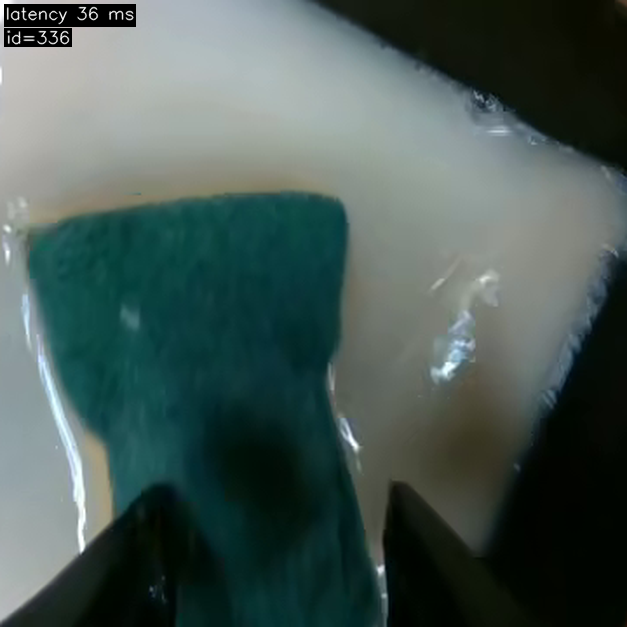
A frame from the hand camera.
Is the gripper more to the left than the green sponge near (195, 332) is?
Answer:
No.
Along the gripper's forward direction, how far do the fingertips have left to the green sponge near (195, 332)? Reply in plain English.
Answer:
Measured along the approach axis, the fingertips are short of the green sponge near (195, 332) by 0.023 m.
